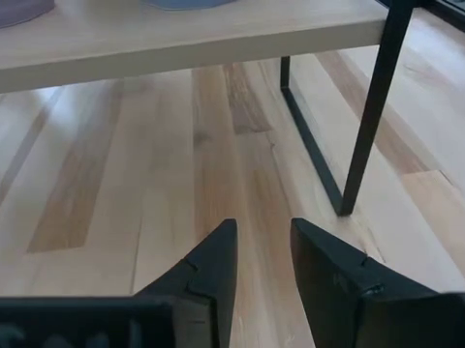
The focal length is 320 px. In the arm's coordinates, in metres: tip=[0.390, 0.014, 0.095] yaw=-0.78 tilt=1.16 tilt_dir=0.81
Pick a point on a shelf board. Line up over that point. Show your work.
Shelf board: at (102, 39)
Spot straight below the gripper: (259, 341)
Offset right in the picture ≈ -0.076 m
Offset up in the picture ≈ 0.097 m
Picture right, in the arm's axes = (cos(yaw), sin(yaw)) = (cos(-0.78), sin(-0.78)) = (0.711, -0.703)
Picture up, in the arm's axes = (-sin(yaw), cos(yaw)) = (0.703, 0.711)
Move = offset right × picture right + offset up × picture up = -0.076 × (0.711, -0.703) + 0.097 × (0.703, 0.711) = (0.014, 0.122) m
Target = tip + move = (0.390, 0.014) + (0.014, 0.122) = (0.404, 0.136) m
Distance to move = √(0.014² + 0.122²) = 0.123 m
Lined up already (within 0.02 m)? 0.123 ≥ 0.02, so no
